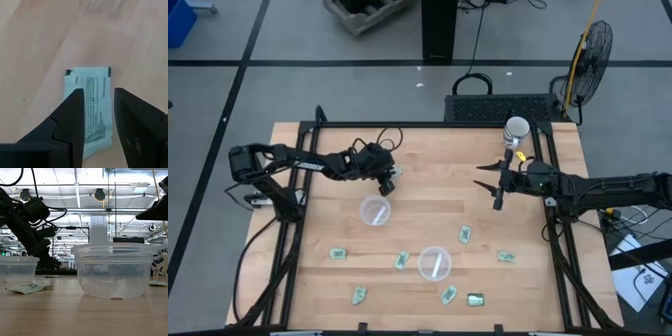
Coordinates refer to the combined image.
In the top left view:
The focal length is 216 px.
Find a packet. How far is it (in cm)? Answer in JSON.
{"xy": [89, 87], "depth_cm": 13.3}
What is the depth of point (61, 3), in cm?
16.0
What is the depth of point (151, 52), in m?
0.140
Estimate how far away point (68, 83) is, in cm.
13.5
